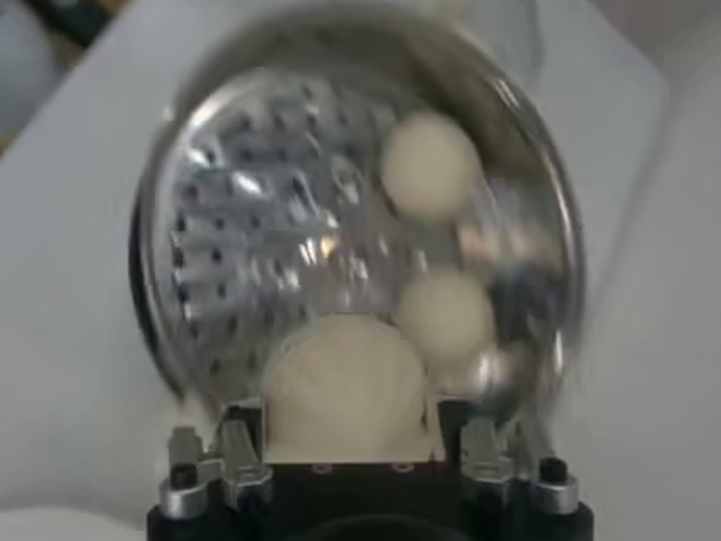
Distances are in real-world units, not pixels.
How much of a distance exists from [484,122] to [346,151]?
0.341ft

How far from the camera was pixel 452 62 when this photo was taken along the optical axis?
0.392 metres

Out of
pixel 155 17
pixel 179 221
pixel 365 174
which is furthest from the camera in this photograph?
pixel 155 17

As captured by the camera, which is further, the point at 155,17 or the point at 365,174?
the point at 155,17

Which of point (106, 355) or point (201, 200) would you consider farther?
point (106, 355)

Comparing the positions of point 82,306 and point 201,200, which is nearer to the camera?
point 201,200

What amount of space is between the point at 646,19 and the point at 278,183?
86.1 centimetres

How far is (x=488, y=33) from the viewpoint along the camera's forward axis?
0.686 meters

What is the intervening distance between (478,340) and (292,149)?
0.188 m

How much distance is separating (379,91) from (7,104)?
29.21 inches

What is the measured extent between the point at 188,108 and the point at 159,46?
207 millimetres

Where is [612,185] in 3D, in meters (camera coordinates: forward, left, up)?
(0.741, -0.322, 0.109)

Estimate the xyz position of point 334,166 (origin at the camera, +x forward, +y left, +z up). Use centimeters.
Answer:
(41.2, 1.9, 7.6)

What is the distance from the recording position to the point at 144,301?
0.333m

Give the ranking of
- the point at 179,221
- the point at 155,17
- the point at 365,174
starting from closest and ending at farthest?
the point at 179,221 < the point at 365,174 < the point at 155,17

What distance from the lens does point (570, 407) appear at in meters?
0.635

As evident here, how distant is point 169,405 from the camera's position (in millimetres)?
472

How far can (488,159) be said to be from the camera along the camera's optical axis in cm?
43.4

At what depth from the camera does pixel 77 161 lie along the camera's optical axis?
469 millimetres

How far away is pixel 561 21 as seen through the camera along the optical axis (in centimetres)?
74.4

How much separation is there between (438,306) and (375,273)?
53 millimetres

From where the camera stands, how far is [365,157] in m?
0.419

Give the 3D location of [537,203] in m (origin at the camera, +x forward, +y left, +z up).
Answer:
(0.425, -0.130, 0.049)
